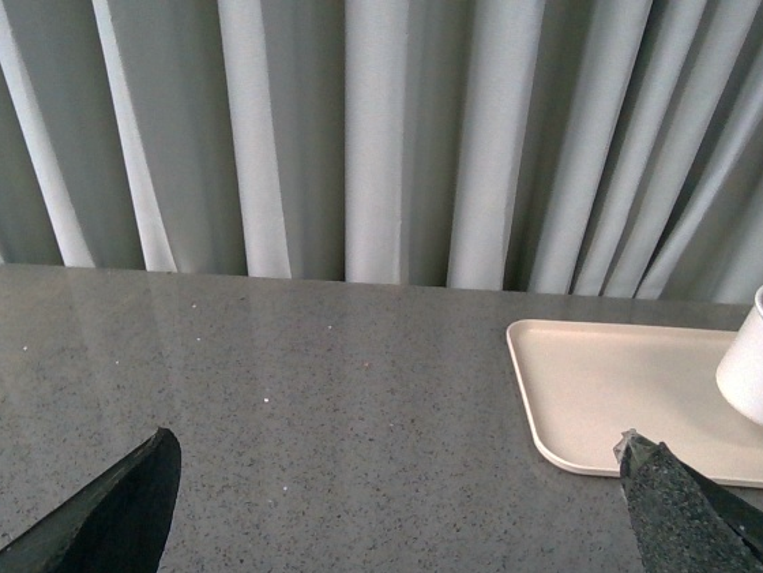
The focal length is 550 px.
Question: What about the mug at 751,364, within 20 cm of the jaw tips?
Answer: No.

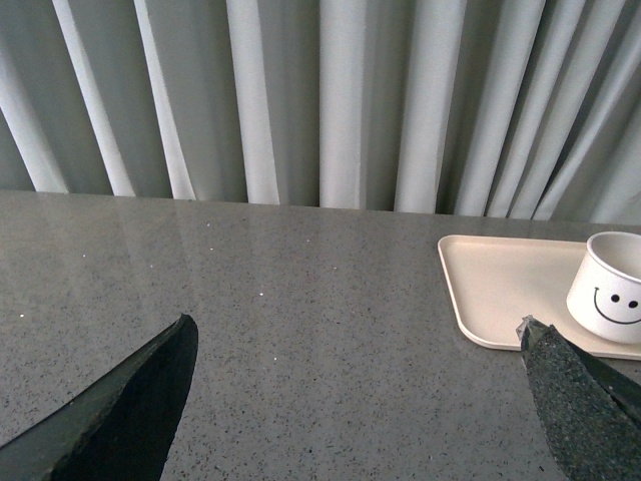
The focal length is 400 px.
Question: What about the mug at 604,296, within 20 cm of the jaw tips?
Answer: No.

